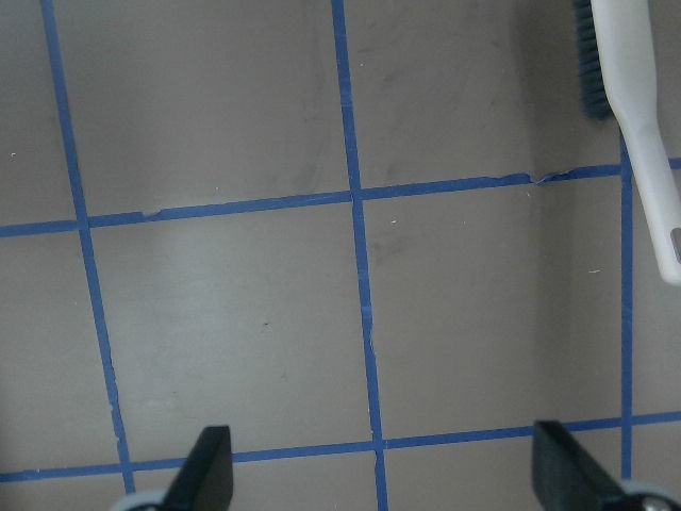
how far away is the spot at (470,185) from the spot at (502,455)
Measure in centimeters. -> 26.1 centimeters
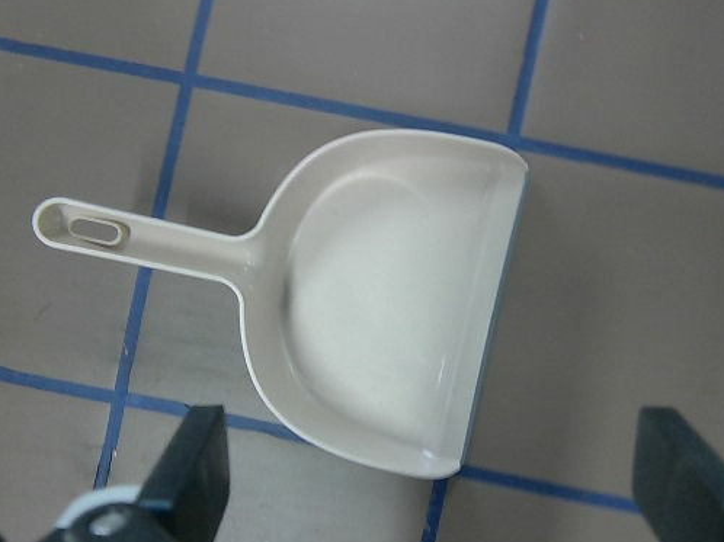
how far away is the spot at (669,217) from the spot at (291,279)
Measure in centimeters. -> 27.4 centimeters
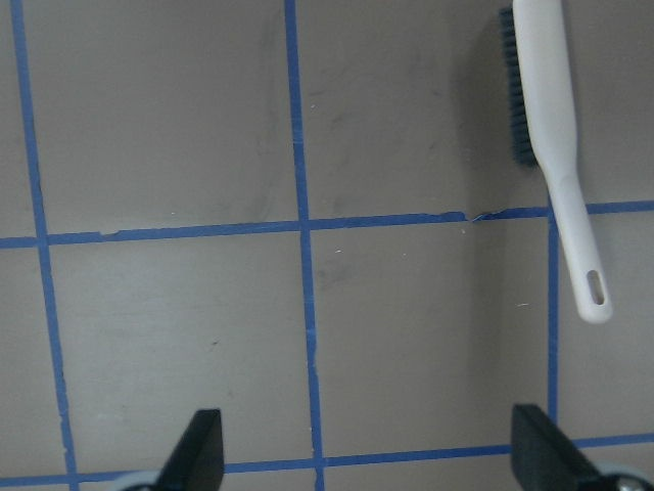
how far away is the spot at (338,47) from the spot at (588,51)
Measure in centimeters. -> 22.9 centimeters
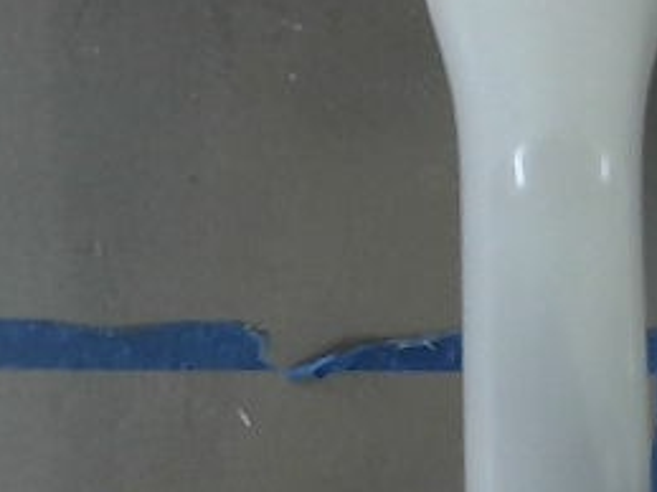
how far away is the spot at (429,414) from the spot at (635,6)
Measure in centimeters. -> 11.6 centimeters
